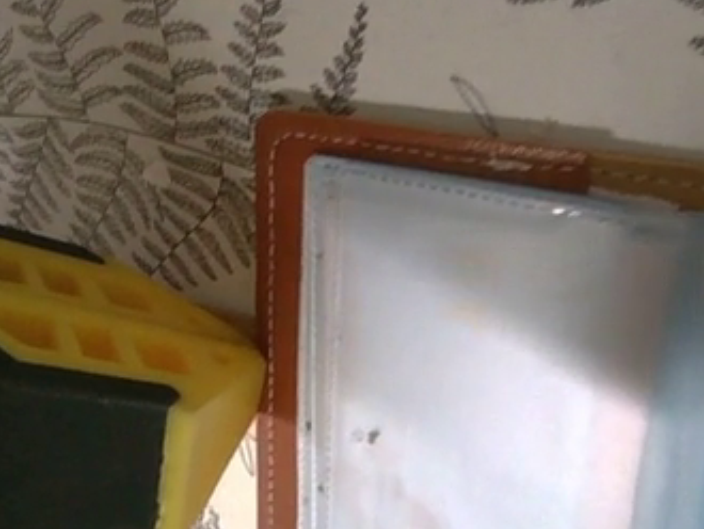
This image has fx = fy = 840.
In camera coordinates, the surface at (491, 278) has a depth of 0.122 meters.
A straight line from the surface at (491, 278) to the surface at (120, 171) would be 0.088 meters long.
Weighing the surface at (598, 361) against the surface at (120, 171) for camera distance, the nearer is the surface at (598, 361).
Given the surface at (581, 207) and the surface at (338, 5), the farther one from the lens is the surface at (338, 5).
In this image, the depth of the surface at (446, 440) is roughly 0.134 meters.
